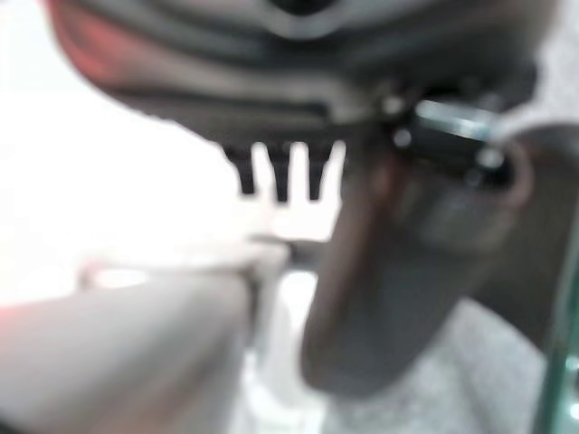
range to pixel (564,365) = 0.120 m
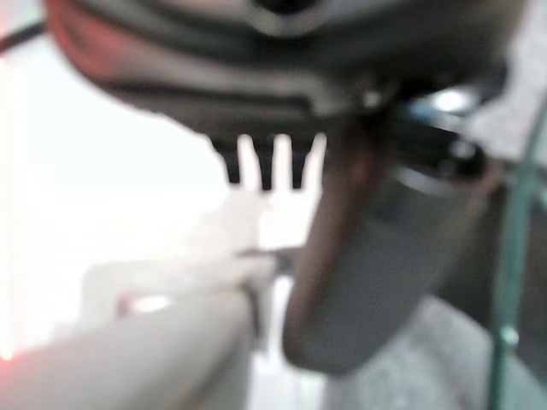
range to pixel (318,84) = 0.047 m
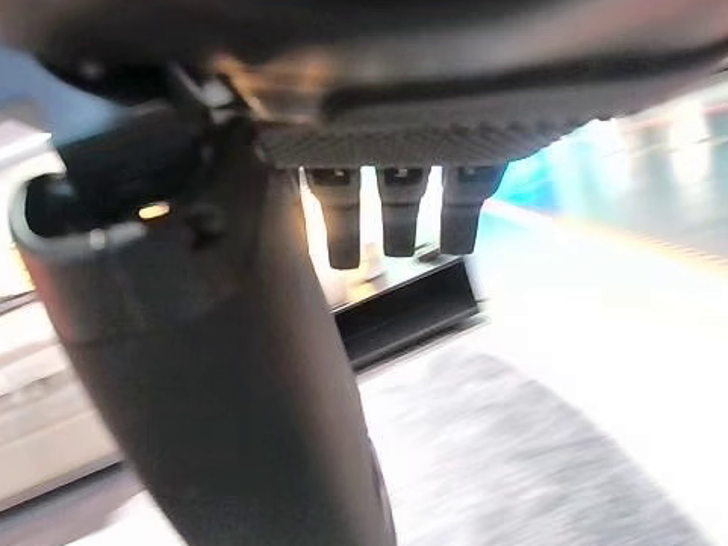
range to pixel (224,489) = 0.070 m
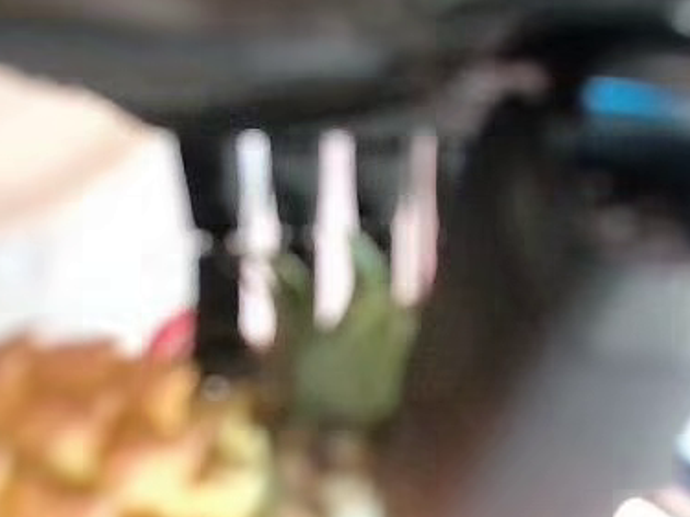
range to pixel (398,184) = 0.132 m
